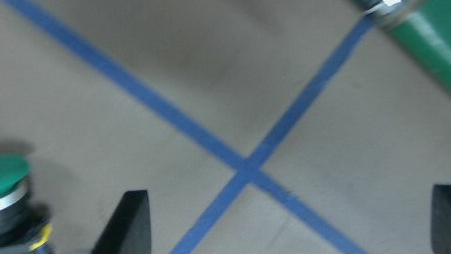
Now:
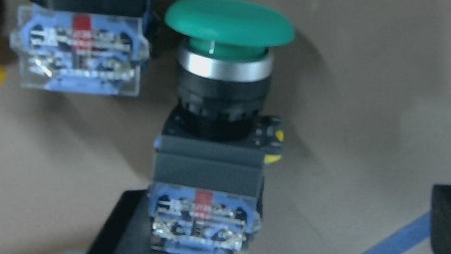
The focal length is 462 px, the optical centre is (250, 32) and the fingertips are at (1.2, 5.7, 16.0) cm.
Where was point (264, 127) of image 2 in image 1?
[35, 226]
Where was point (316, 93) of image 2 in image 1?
[73, 191]
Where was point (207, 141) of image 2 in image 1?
out of view
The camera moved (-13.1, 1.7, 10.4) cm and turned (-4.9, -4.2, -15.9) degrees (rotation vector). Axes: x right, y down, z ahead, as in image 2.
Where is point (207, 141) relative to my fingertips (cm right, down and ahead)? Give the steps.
In image 1: out of view, so can't triangulate
Estimated depth: about 13.3 cm
Right of the camera = (x - centre x) * depth / focal length = (207 - 250) * 13.3 / 462 = -1.2 cm
Down from the camera = (y - centre y) * depth / focal length = (141 - 32) * 13.3 / 462 = 3.1 cm
Offset = (right, down, depth) - fingertips = (-1.2, 3.1, 13.3) - (1.2, 5.7, 16.0) = (-2.4, -2.6, -2.7) cm
Would the fingertips close on that exact spot? no
